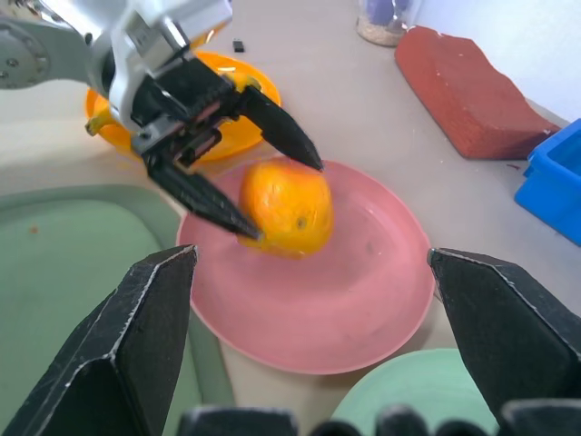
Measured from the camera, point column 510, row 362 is 7.0 centimetres away.
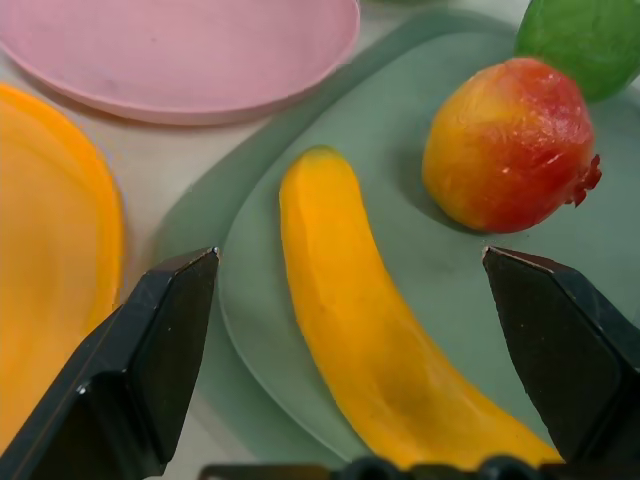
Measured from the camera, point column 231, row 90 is 20.6 centimetres away.
